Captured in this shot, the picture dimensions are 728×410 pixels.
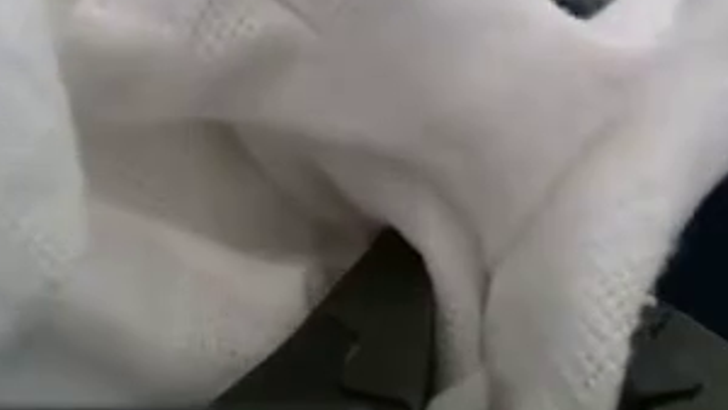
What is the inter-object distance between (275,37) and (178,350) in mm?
39

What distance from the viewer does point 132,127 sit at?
99 millimetres

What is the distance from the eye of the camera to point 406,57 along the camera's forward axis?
8.7 centimetres

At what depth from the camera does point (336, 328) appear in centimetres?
7.2

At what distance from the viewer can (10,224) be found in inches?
3.66

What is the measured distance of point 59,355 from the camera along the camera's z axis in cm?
9.6

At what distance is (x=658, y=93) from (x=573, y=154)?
0.011 metres

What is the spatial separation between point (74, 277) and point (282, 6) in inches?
1.60

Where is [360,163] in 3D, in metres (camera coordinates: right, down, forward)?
(0.000, -0.005, 0.094)

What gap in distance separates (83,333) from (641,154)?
0.067 m

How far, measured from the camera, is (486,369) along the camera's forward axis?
0.274 ft

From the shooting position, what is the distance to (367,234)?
4.02 inches

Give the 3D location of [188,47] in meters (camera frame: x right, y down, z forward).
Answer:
(-0.021, -0.019, 0.091)

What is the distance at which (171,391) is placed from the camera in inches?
3.79

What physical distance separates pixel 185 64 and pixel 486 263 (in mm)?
42

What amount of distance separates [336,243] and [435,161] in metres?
0.021

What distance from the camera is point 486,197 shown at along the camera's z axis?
89 millimetres

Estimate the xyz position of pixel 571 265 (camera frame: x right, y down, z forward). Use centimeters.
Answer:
(2.0, 0.6, 7.6)
